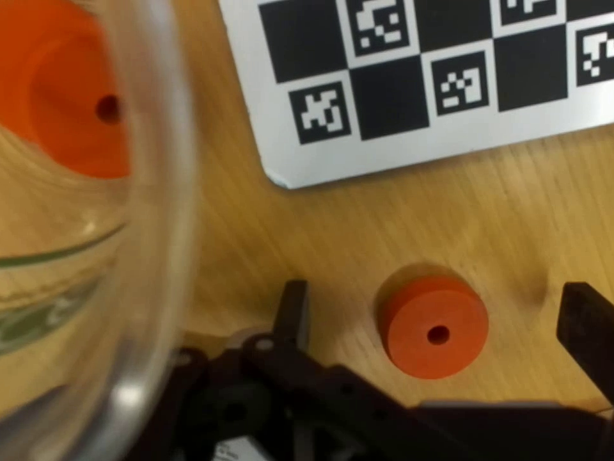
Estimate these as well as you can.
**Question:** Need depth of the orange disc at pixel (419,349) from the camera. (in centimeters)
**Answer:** It's roughly 15.9 cm from the lens.

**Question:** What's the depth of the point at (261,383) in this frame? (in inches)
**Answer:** 4.3 in or so.

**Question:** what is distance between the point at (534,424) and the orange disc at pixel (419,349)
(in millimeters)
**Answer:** Straight line: 72 mm.

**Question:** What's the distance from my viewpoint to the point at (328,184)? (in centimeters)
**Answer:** Somewhere near 14.9 cm.

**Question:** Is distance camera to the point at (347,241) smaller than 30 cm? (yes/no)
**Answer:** yes

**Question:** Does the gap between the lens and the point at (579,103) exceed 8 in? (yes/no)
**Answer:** no

